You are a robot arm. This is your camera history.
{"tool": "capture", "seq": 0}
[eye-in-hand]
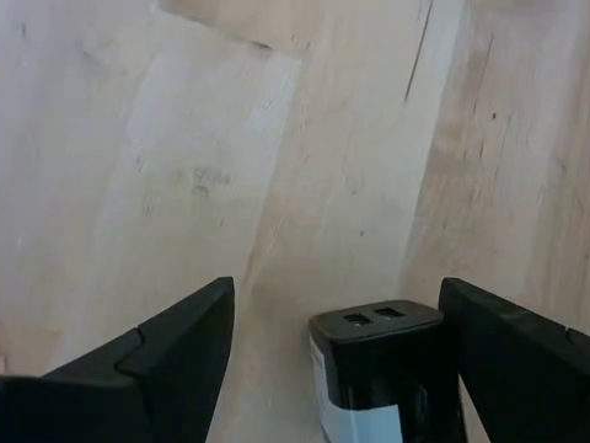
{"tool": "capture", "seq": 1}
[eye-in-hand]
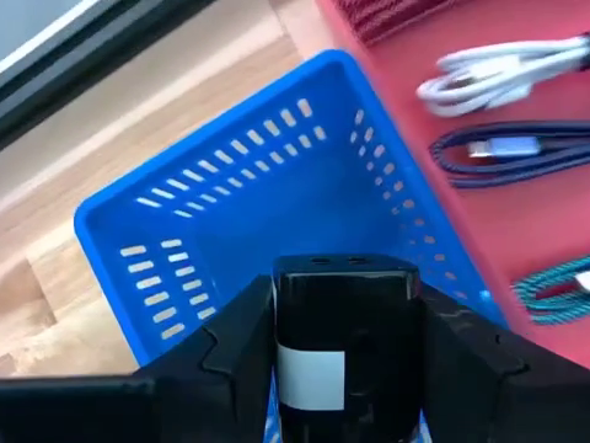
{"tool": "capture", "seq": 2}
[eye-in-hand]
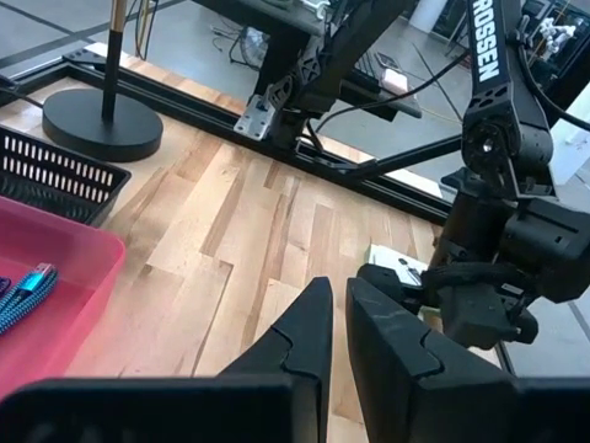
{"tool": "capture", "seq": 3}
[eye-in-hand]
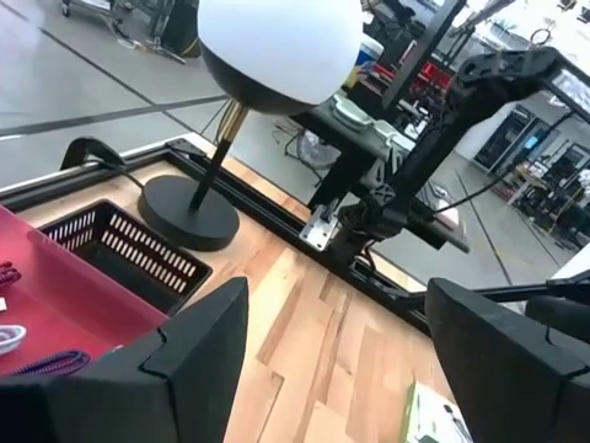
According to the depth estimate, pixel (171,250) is 55.1 centimeters from the camera.
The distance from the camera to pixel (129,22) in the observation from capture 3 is 454.2 centimeters.
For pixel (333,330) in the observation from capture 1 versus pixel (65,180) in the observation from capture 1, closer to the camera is pixel (333,330) in the observation from capture 1.
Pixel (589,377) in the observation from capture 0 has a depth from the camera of 5.7 centimeters.
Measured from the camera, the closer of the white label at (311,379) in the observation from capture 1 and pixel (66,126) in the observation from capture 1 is the white label at (311,379) in the observation from capture 1.
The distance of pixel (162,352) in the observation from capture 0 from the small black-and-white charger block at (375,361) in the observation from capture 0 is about 4.5 centimeters.
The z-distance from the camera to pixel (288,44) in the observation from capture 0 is 10.9 centimeters.
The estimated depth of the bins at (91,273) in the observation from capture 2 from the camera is 42.5 centimeters.
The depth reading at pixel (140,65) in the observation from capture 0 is 10.2 centimeters.
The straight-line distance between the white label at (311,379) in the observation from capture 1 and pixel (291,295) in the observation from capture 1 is 1.8 centimeters.
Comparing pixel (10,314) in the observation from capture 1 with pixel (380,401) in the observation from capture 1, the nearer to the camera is pixel (380,401) in the observation from capture 1.
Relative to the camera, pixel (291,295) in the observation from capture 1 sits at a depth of 7.8 centimeters.
